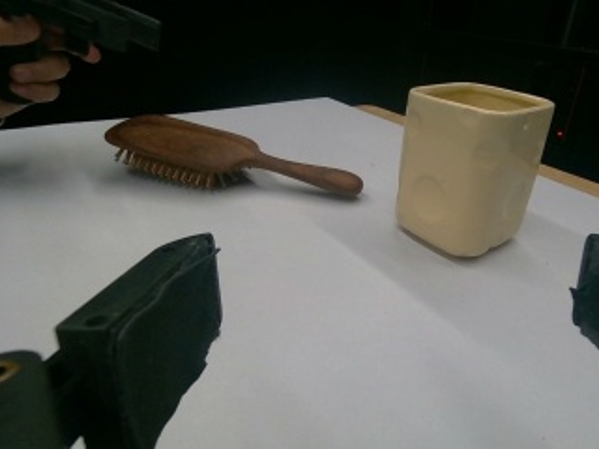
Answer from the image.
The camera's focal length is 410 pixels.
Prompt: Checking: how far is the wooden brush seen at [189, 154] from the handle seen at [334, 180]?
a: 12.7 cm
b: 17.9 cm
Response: a

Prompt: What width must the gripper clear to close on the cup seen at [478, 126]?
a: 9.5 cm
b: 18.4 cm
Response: a

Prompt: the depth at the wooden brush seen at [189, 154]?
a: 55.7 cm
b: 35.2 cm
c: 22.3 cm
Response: b

